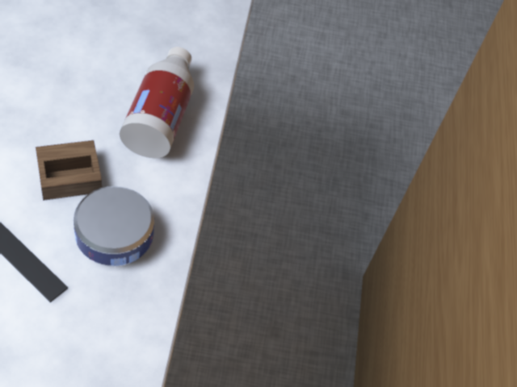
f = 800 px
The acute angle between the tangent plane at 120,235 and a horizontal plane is 0°.
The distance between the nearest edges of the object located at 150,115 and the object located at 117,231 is 6.9 centimetres.
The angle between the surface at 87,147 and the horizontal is 0°.
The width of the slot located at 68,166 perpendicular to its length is 2.4 centimetres.
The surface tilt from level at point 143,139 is 90°.
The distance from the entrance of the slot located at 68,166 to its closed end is 2.3 centimetres.
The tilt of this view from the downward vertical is 35°.
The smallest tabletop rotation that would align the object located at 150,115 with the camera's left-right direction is 77°.
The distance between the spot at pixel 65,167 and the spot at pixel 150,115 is 11.4 centimetres.
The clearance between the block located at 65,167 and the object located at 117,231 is 1.4 centimetres.
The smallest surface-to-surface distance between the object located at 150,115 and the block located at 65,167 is 2.9 centimetres.
